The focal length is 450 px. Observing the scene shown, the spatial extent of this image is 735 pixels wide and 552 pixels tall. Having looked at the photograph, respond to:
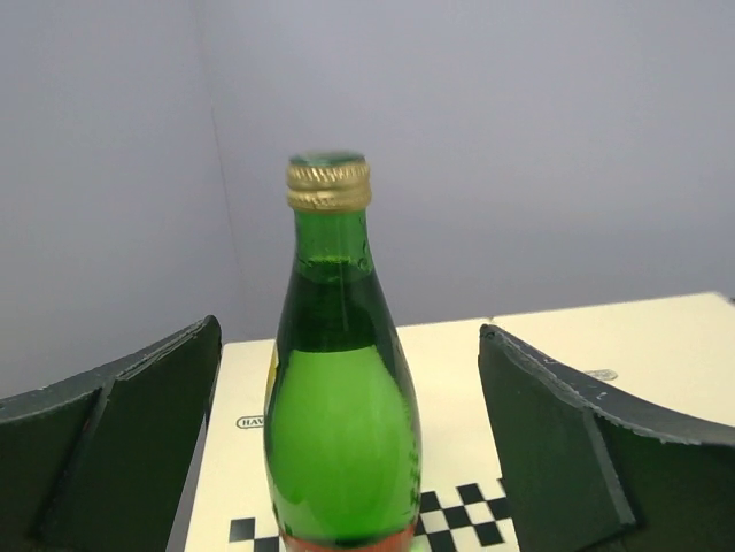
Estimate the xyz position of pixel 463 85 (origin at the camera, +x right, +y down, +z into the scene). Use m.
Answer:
(0.104, -0.206, 0.478)

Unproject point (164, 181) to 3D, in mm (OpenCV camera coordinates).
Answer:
(-192, -93, 426)

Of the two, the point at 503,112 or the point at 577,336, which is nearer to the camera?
the point at 577,336

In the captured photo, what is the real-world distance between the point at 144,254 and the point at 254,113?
0.703ft

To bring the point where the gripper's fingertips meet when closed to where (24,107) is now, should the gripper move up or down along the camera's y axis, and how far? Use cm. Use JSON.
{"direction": "up", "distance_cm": 12.7}

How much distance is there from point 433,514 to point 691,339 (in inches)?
10.95

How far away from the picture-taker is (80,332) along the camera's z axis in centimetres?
32.3

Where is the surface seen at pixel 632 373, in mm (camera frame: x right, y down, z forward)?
(199, 70, 334)

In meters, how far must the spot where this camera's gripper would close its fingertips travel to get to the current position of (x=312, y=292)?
0.020

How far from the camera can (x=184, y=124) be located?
456 mm

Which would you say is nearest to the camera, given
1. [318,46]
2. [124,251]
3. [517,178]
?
[124,251]

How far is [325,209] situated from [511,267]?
1.464 feet

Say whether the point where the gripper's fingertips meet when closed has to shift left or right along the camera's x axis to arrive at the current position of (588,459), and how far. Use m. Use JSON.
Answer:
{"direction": "right", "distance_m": 0.044}

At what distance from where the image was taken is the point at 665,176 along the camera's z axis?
1.611ft

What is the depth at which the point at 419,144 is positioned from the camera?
0.504m

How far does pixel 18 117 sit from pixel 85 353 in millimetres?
163

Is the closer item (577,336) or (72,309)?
(72,309)

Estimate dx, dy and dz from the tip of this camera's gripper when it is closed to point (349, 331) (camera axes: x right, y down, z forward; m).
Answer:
(0.000, 0.001, 0.013)

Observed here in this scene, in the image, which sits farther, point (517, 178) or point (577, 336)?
point (517, 178)

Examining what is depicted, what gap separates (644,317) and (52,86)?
19.79 inches

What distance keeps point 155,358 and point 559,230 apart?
50.9 centimetres

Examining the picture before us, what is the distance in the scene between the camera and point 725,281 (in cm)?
52.6

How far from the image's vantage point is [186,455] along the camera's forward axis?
4.83 inches

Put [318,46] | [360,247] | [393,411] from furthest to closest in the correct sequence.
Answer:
[318,46] > [393,411] > [360,247]

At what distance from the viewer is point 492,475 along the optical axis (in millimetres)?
257

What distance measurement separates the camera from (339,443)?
0.558 feet

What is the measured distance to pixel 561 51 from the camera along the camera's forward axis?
46.2 centimetres
